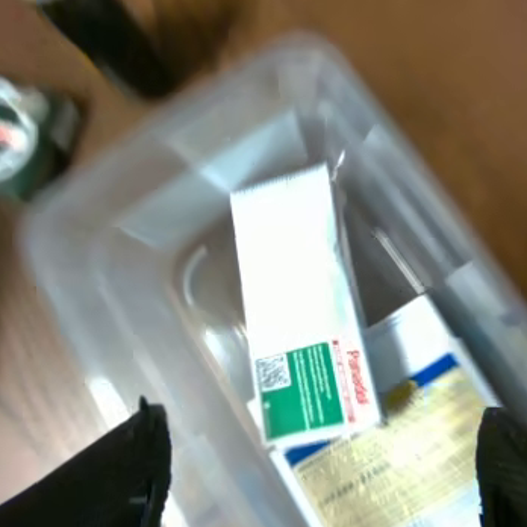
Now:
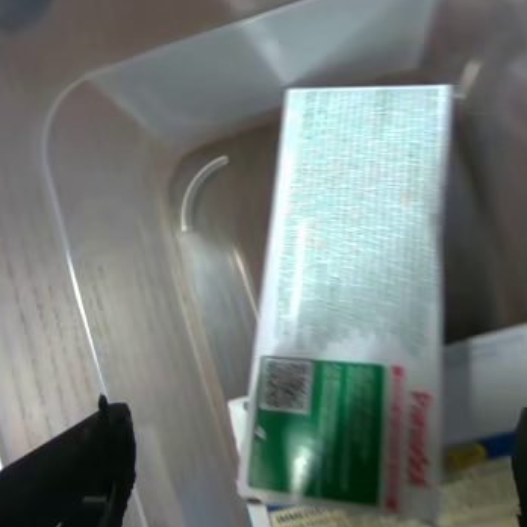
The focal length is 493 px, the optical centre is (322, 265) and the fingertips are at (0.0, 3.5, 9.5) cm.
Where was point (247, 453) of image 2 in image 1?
[262, 422]
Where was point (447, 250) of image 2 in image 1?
[354, 264]
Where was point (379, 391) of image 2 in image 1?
[328, 357]
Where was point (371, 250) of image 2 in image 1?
[302, 275]
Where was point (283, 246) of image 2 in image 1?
[247, 287]
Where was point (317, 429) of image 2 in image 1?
[298, 391]
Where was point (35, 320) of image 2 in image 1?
[126, 388]
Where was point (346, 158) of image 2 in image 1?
[275, 223]
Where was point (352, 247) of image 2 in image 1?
[290, 277]
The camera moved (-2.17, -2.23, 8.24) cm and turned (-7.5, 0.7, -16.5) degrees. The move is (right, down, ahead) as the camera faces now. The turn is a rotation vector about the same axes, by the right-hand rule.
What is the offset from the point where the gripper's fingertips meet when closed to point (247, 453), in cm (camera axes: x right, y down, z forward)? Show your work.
Same point in image 1: (262, 422)
Lens distortion: small
With the camera's turn undone = (262, 422) rotated by (7.5, -0.7, 16.5) degrees = (226, 331)
Disparity in y = 331 - 453 = -122 px
Pixels from centre = 331 - 265 = 66 px
Depth = (focal length * move down - pixels from centre * move ahead) / disparity = (493 * (-2.23) - 66 * 8.24) / (-122) = (-1099.39 - 543.84) / (-122) = -1643.23 / (-122) = 13.5 cm
Right of the camera = (x - centre x) * depth / focal length = (247 - 322) * 13.5 / 493 = -2.1 cm
Down from the camera = (y - centre y) * depth / focal length = (453 - 265) * 13.5 / 493 = 5.1 cm
Offset = (right, down, depth) - fingertips = (-2.1, 5.1, 13.5) - (0.0, 3.5, 9.5) = (-2.1, 1.6, 4.0) cm
Between the fingers? no
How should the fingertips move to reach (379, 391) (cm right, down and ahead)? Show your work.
Same point in image 1: (328, 357)
Lens distortion: small
With the camera's turn undone = (328, 357) rotated by (7.5, -0.7, 16.5) degrees = (305, 289)
Disparity in y = 289 - 391 = -102 px
Pixels from centre = 289 - 265 = 24 px
Depth = (focal length * move down - pixels from centre * move ahead) / disparity = (493 * (-2.23) - 24 * 8.24) / (-102) = (-1099.39 - 197.76) / (-102) = -1297.15 / (-102) = 12.7 cm
Right of the camera = (x - centre x) * depth / focal length = (379 - 322) * 12.7 / 493 = 1.5 cm
Down from the camera = (y - centre y) * depth / focal length = (391 - 265) * 12.7 / 493 = 3.2 cm
Offset = (right, down, depth) - fingertips = (1.5, 3.2, 12.7) - (0.0, 3.5, 9.5) = (1.5, -0.3, 3.2) cm
Between the fingers? no
